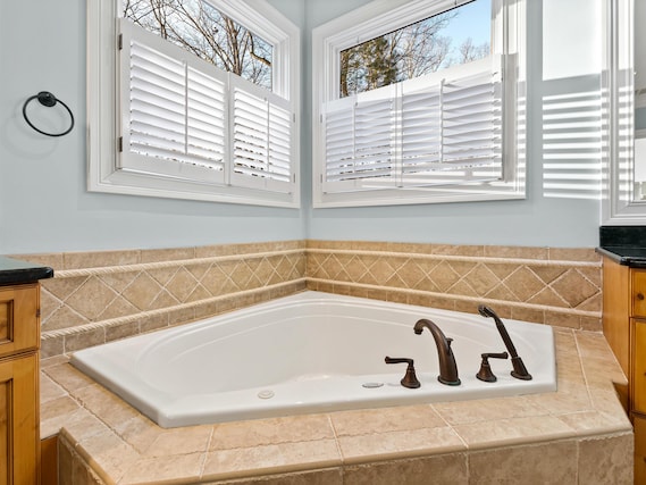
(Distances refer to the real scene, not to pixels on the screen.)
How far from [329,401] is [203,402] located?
0.34m

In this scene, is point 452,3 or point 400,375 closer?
point 400,375

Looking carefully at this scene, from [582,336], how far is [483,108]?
1.27 metres

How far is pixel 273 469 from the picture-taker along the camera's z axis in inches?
26.3

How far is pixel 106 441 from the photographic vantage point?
0.76 m

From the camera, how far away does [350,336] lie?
2.00 meters

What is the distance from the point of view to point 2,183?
1152 millimetres

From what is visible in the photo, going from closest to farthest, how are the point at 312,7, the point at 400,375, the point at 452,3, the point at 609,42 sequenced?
the point at 400,375
the point at 609,42
the point at 452,3
the point at 312,7

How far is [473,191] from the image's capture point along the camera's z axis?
1.84 metres

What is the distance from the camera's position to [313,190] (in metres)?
2.48

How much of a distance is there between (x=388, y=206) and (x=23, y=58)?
73.9 inches

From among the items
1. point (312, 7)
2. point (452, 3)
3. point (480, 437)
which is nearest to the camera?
point (480, 437)

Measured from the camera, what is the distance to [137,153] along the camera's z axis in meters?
1.49

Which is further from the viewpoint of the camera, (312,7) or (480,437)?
(312,7)

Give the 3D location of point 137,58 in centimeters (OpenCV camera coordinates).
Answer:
(-86, -85, 148)

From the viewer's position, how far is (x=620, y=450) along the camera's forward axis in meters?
0.78

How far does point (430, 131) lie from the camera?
1.97 meters

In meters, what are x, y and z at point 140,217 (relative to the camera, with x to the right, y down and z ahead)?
(-0.87, -0.12, 1.53)

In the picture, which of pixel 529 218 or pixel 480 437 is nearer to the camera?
pixel 480 437

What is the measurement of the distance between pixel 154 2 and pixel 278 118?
0.92 m

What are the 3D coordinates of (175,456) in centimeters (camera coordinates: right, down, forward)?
(-32, 46, 70)

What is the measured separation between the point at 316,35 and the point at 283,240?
5.17 ft

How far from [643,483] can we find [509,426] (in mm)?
705
